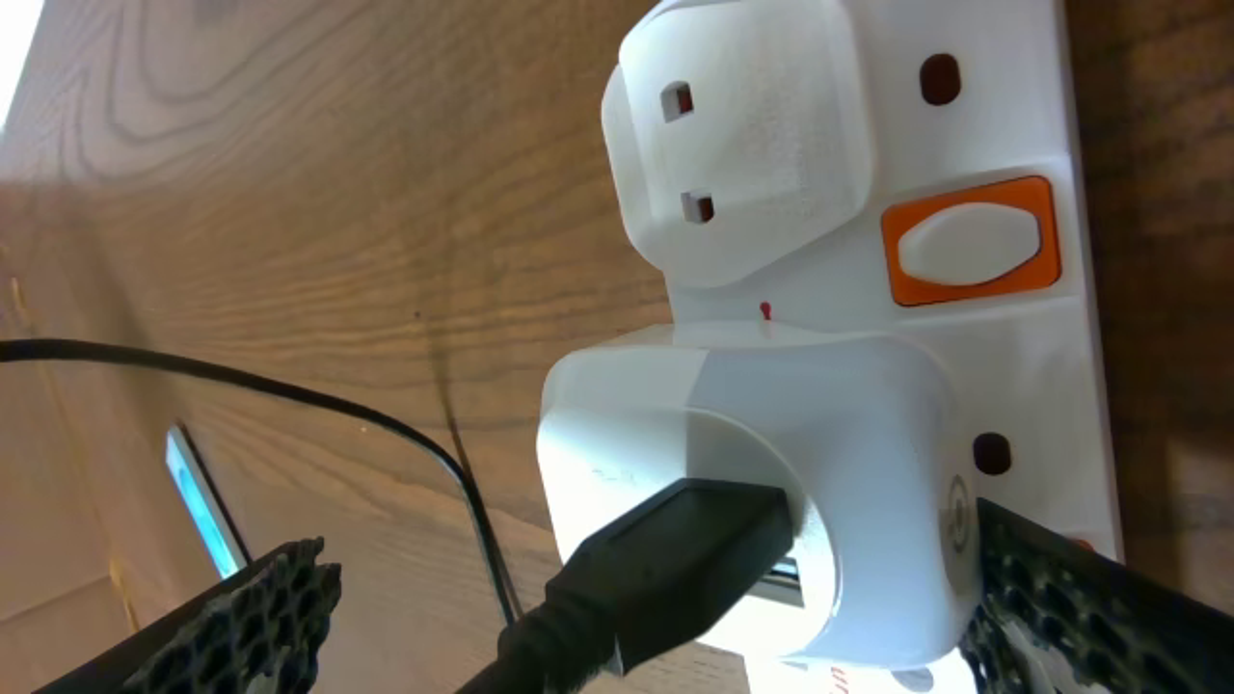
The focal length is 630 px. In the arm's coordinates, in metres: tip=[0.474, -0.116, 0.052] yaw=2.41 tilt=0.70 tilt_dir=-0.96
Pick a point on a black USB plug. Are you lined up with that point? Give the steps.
Black USB plug: at (658, 575)
Where the gripper would land, going straight down: (791, 435)
Gap right in the picture ≈ 0.022 m (measured in the arm's xy plane; from this camera angle, the point appears left of the landing spot)
Gap up in the picture ≈ 0.021 m (measured in the arm's xy plane; from this camera angle, the point appears below the landing spot)
Picture right, in the arm's axes = (cos(yaw), sin(yaw)) = (cos(2.41), sin(2.41)) = (-0.744, 0.668)
Picture up, in the arm's axes = (-sin(yaw), cos(yaw)) = (-0.668, -0.744)
Move = gap right × picture right + gap up × picture up = 0.022 × (-0.744, 0.668) + 0.021 × (-0.668, -0.744) = (-0.030, -0.001) m
New position = tip + move = (0.474, -0.116) + (-0.030, -0.001) = (0.444, -0.117) m
Length of the move = √((-0.030)² + (-0.001)²) = 0.030 m
Lined up (within 0.02 m)? 0.030 ≥ 0.02, so no
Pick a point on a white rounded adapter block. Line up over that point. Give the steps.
White rounded adapter block: at (735, 116)
Where the gripper would land, going straight down: (791, 435)
Gap right in the picture ≈ -0.002 m
Gap up in the picture ≈ 0.067 m
Picture right, in the arm's axes = (cos(yaw), sin(yaw)) = (cos(2.41), sin(2.41)) = (-0.744, 0.668)
Picture up, in the arm's axes = (-sin(yaw), cos(yaw)) = (-0.668, -0.744)
Move = gap right × picture right + gap up × picture up = -0.002 × (-0.744, 0.668) + 0.067 × (-0.668, -0.744) = (-0.043, -0.051) m
New position = tip + move = (0.474, -0.116) + (-0.043, -0.051) = (0.431, -0.167) m
Length of the move = √((-0.043)² + (-0.051)²) = 0.067 m
Lined up before moving (within 0.02 m)? 0.067 ≥ 0.02, so no
